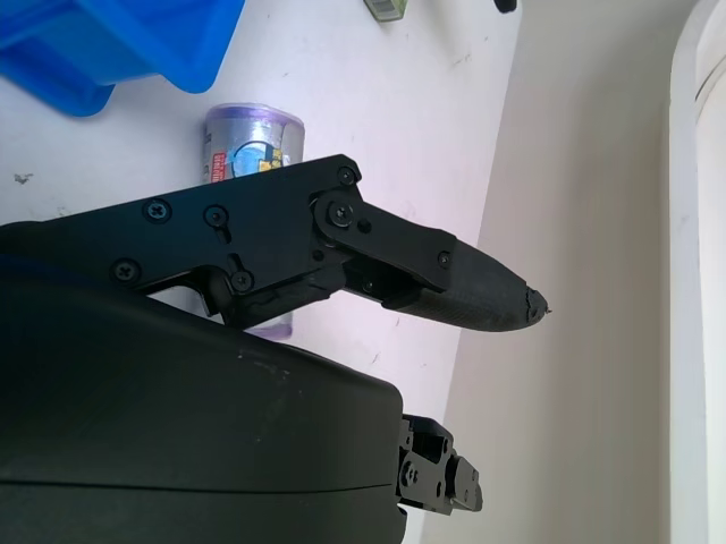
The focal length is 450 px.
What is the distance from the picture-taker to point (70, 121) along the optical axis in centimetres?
17.6

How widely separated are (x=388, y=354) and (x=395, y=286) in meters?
0.32

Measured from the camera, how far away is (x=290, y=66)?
0.953ft

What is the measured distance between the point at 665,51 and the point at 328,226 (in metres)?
0.78

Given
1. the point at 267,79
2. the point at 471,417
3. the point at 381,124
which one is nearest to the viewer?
the point at 267,79

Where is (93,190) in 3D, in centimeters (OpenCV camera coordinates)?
(-11.6, -3.4, 18.4)

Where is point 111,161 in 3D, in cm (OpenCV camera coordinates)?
(-11.2, -4.8, 19.0)

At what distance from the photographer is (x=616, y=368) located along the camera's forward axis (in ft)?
1.75

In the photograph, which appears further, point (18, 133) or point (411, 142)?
point (411, 142)

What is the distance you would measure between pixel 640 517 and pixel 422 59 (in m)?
0.54

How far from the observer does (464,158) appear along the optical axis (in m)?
0.57

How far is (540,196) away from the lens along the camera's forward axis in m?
0.65

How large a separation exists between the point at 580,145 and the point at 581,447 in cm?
41.7

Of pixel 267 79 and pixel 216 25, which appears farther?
pixel 267 79

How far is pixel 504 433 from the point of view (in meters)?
0.55

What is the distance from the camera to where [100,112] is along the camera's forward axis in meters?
0.19

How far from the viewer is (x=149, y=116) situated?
20.5 centimetres

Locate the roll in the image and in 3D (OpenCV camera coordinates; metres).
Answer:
(252, 141), at (-0.057, -0.063, 0.211)
